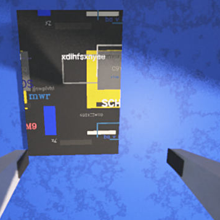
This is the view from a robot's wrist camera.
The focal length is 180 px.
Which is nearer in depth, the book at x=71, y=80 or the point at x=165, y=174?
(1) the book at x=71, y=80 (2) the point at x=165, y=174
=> (1) the book at x=71, y=80
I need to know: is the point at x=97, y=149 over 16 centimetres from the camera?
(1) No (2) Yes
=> (2) Yes
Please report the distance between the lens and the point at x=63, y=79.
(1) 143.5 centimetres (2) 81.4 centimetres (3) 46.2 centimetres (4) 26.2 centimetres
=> (4) 26.2 centimetres
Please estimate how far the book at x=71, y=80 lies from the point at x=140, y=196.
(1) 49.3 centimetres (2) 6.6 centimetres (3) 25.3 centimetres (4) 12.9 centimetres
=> (3) 25.3 centimetres
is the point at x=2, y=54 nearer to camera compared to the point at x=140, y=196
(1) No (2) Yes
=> (2) Yes
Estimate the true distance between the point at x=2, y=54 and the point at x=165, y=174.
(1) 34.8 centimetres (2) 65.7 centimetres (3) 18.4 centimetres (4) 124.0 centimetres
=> (1) 34.8 centimetres
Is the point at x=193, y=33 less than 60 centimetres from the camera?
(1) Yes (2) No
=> (1) Yes
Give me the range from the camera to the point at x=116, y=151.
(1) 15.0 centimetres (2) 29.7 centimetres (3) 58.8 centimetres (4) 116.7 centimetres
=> (2) 29.7 centimetres
